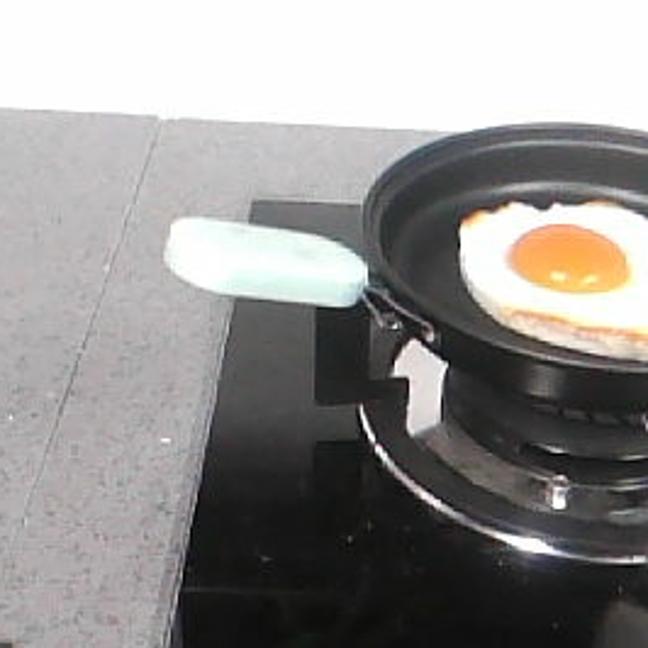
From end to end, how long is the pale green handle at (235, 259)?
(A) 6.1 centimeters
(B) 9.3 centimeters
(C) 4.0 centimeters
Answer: (A)
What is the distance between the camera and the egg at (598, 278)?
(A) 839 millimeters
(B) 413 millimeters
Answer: (B)
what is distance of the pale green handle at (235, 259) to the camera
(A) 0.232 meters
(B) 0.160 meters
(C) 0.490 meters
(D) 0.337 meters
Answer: (D)
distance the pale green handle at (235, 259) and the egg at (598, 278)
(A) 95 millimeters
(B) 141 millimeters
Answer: (B)
